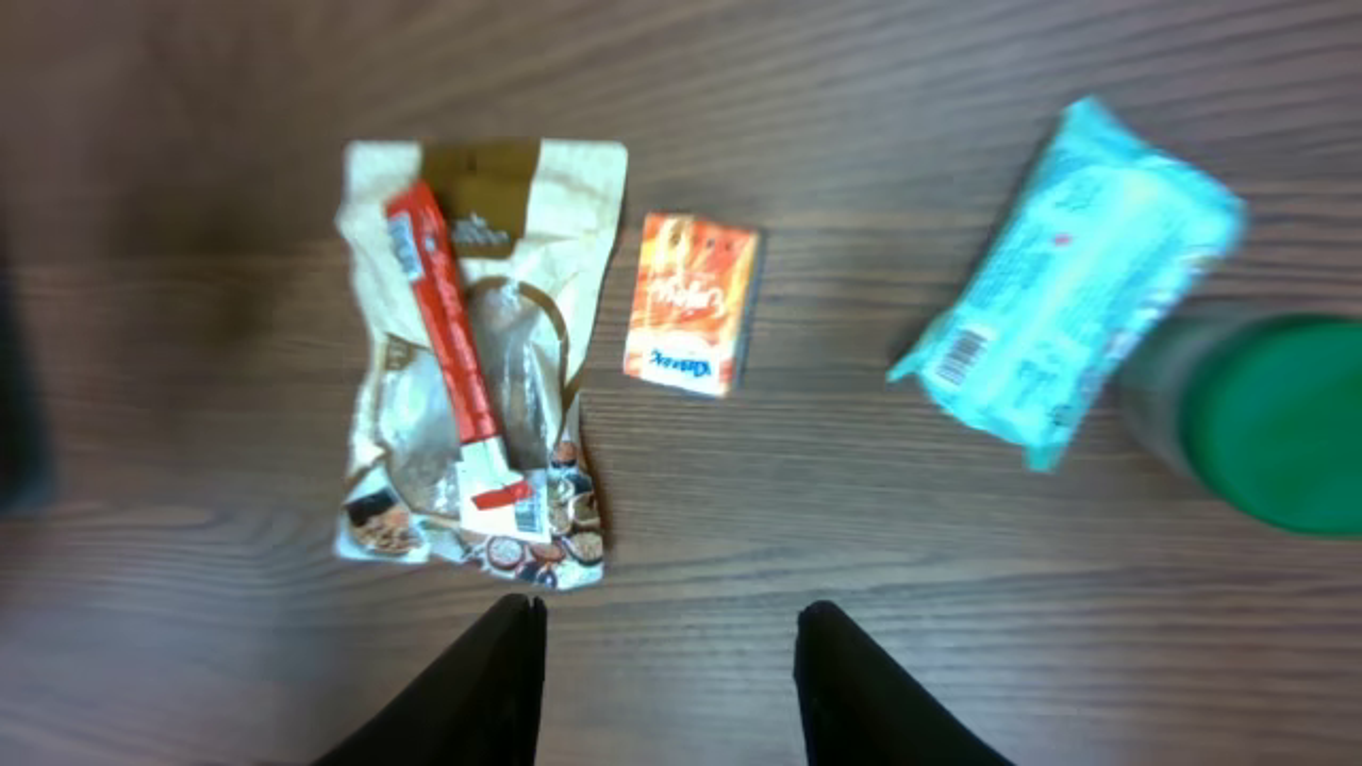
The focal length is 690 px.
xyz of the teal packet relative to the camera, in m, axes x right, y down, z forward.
(0.155, -0.039, 0.266)

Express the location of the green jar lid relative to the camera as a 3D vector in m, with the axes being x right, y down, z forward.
(0.178, 0.013, 0.203)

